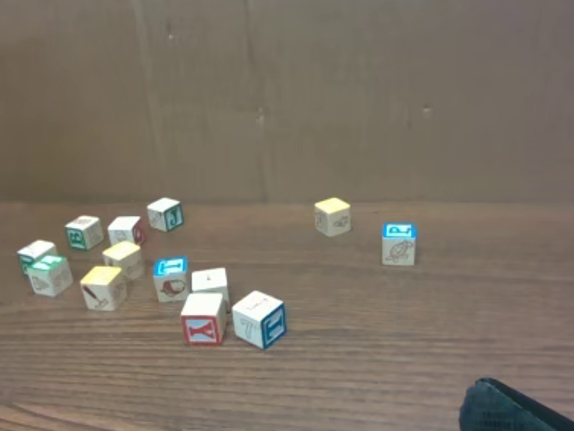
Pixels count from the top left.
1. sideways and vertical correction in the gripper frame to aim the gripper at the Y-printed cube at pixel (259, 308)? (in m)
right 0.024 meters, then down 0.152 meters
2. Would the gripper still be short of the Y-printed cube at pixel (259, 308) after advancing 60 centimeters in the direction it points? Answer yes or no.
no
